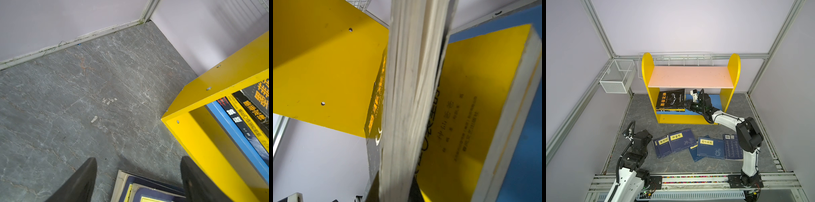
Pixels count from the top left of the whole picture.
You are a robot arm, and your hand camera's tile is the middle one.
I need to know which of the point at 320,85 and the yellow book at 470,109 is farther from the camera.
the point at 320,85

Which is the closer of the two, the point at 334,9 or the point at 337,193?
the point at 334,9

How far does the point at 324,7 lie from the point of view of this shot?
8.0 in

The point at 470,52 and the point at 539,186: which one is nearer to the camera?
the point at 539,186

